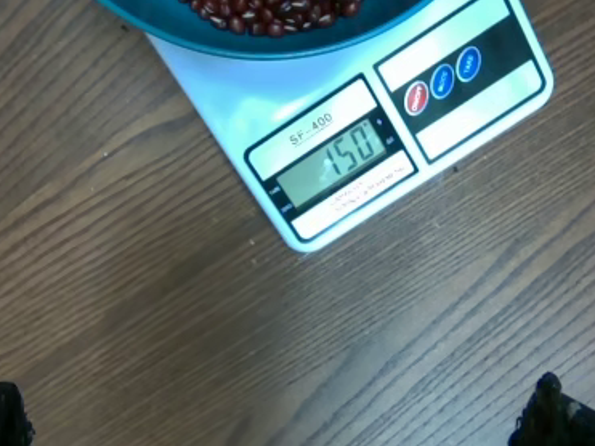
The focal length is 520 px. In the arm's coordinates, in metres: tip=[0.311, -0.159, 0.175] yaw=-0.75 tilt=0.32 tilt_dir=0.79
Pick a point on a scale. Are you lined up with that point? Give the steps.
Scale: at (342, 124)
Spot straight below the gripper: (277, 244)
Error right in the image ~ 0.030 m
Error up in the image ~ 0.061 m
Image right, in the arm's axes = (cos(yaw), sin(yaw)) = (cos(-0.75), sin(-0.75)) = (0.732, -0.682)
Image up, in the arm's axes = (-sin(yaw), cos(yaw)) = (0.682, 0.732)
Move = error right * image right + error up * image up = 0.030 * (0.732, -0.682) + 0.061 * (0.682, 0.732) = (0.064, 0.024) m
Target = tip + move = (0.311, -0.159) + (0.064, 0.024) = (0.375, -0.135) m
Length of the move = sqrt(0.064**2 + 0.024**2) = 0.068 m
Lined up (within 0.02 m)? 0.068 >= 0.02, so no
